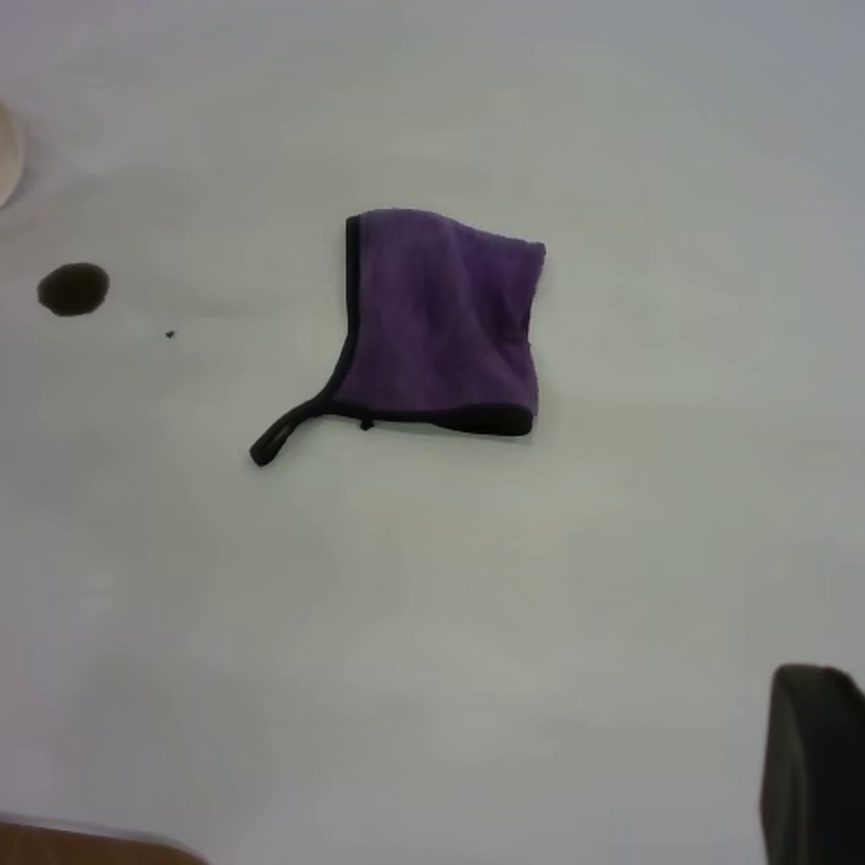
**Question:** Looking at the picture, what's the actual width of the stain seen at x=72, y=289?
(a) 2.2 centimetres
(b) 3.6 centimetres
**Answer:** (b) 3.6 centimetres

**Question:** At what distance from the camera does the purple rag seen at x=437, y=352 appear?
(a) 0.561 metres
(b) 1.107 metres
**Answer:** (a) 0.561 metres

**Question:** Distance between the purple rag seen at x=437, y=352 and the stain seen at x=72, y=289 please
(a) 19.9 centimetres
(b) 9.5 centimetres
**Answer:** (a) 19.9 centimetres

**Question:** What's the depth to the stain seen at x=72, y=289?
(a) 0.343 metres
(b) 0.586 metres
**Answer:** (b) 0.586 metres

